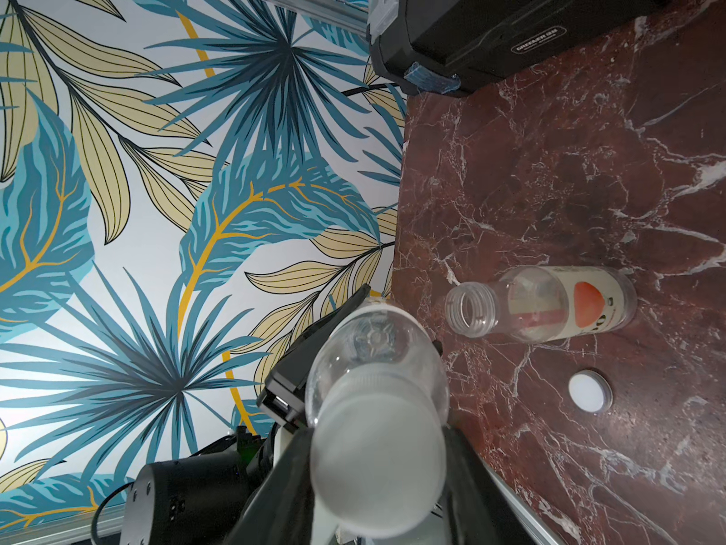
1. Distance of pixel (305,154) from the lens?
About 688 mm.
2. Distance of pixel (193,84) from the lens?
About 585 mm.
3. Distance of pixel (30,390) from the lens?
About 586 mm.
4. Distance of pixel (66,351) from the lens?
About 594 mm.
5. Distance of pixel (17,482) from the lens?
About 609 mm.
6. Distance of pixel (203,314) from the lens?
About 672 mm.
7. distance camera pixel (537,367)
About 391 mm.
8. how far between pixel (203,314) and pixel (193,84)
About 419 mm.
